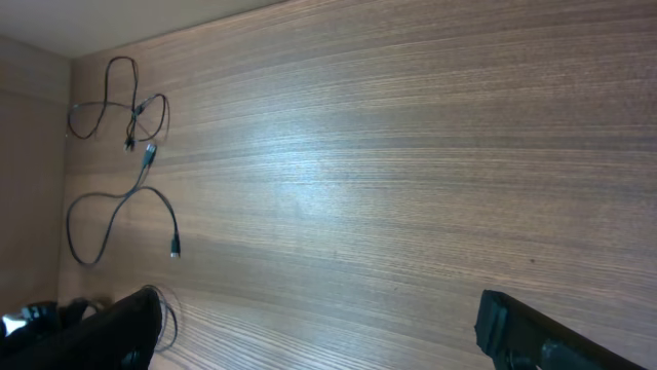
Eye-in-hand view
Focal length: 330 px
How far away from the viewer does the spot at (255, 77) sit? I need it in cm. 53.6
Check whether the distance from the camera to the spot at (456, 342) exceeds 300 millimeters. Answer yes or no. Yes.
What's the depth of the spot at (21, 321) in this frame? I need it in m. 0.604
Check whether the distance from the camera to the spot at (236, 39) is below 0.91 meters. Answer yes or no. Yes.
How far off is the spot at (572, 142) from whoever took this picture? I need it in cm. 34.2
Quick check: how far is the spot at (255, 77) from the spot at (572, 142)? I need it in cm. 43.6
